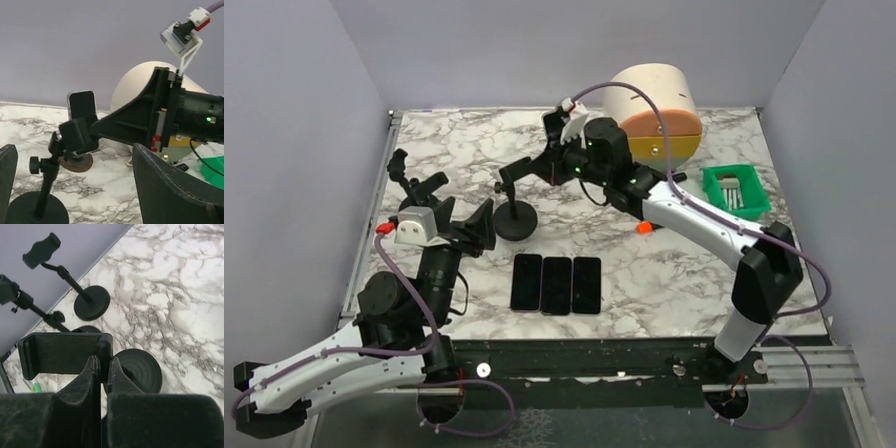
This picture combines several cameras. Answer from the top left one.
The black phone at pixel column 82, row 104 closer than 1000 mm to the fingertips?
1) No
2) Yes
2
